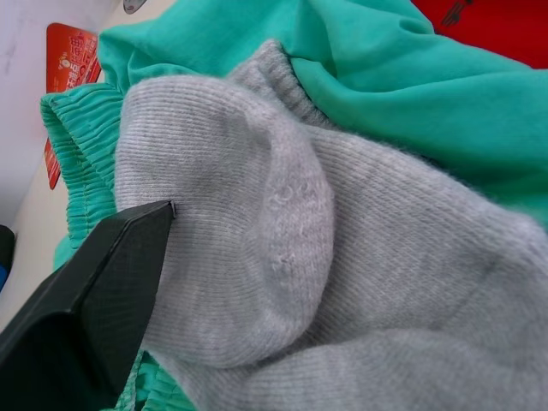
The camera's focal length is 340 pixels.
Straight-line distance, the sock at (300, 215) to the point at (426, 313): 33 millimetres.
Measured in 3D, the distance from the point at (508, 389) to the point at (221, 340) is 61 millimetres.
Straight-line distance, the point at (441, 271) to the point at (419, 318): 11 millimetres.
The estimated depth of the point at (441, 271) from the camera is 68 millimetres.
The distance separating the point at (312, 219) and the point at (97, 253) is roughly 44 millimetres.
